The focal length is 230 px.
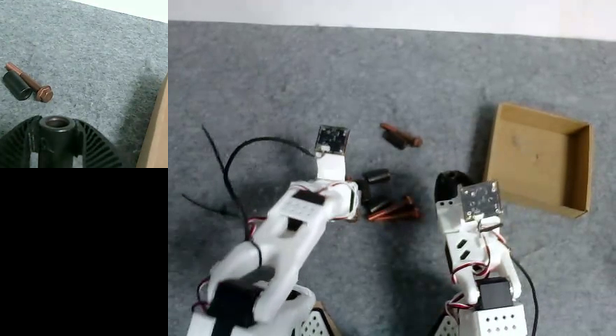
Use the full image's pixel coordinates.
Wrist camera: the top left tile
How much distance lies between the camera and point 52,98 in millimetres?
253

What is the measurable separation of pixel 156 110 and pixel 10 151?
0.17 metres

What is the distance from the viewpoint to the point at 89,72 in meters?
0.29

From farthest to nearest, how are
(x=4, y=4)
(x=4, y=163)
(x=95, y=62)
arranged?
(x=4, y=4)
(x=95, y=62)
(x=4, y=163)

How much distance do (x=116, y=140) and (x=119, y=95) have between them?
0.06 metres

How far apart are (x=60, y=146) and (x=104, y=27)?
300 millimetres

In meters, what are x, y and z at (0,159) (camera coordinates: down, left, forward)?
(0.029, 0.033, 0.088)

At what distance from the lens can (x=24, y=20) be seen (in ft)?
1.16

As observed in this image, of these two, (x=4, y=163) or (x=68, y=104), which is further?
(x=68, y=104)

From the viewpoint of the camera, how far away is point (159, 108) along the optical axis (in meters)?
0.22

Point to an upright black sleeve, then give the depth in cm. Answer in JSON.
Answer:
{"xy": [54, 156], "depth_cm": 11.4}

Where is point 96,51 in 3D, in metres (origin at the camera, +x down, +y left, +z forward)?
(-0.048, -0.018, 0.331)

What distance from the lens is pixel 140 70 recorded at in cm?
31.7

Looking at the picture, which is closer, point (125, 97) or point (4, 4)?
point (125, 97)

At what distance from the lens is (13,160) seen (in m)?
0.09

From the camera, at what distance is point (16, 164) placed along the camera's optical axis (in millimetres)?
87

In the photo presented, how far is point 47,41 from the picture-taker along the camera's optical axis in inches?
12.84

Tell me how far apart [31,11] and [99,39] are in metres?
0.13
